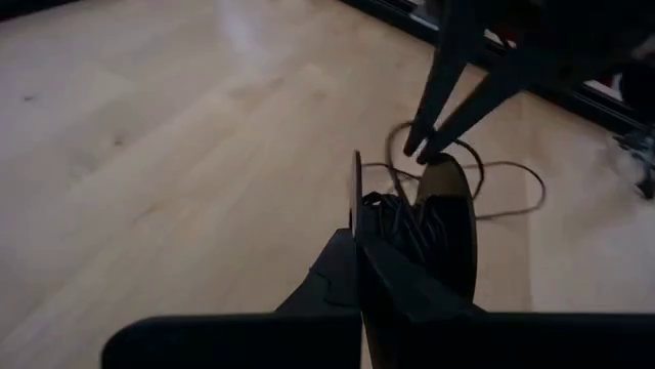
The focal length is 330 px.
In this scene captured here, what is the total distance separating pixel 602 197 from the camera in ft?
1.18

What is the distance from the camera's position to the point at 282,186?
0.804 feet

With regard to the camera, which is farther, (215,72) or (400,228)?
(215,72)

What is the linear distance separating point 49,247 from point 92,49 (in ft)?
0.63

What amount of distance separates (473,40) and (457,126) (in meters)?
0.03

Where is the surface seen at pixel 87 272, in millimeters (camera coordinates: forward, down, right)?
(172, 44, -127)

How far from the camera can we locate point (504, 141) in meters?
0.38

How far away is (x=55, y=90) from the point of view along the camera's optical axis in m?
0.24

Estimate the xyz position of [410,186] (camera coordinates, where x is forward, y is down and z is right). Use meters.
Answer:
(0.284, -0.001, 0.070)

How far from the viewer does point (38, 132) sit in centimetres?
21.6

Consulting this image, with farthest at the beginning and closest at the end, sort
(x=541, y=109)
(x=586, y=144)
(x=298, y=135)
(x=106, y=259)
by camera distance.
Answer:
(x=541, y=109), (x=586, y=144), (x=298, y=135), (x=106, y=259)

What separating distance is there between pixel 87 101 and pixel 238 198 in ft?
0.45

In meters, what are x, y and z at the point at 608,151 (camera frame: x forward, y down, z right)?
(0.436, -0.048, 0.372)

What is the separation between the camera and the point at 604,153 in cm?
42.8

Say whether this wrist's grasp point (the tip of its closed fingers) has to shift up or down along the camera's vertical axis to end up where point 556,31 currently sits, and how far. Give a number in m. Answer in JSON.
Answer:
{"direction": "up", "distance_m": 0.075}

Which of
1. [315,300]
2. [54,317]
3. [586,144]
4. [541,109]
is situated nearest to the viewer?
[315,300]

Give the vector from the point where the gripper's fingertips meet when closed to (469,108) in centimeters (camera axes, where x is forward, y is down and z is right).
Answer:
(2.3, -5.1, 4.6)

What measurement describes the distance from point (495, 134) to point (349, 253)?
1.182 feet

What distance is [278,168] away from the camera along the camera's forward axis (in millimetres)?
255

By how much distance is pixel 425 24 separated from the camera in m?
0.49

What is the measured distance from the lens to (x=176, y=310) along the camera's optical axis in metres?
0.17

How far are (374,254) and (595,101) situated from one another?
0.56 metres

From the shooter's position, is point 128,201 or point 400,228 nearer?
point 400,228

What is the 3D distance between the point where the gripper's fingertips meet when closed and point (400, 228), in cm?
2.6

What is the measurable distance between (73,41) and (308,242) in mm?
268

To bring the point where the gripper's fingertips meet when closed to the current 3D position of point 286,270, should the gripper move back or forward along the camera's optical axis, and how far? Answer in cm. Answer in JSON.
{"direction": "forward", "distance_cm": 9.5}
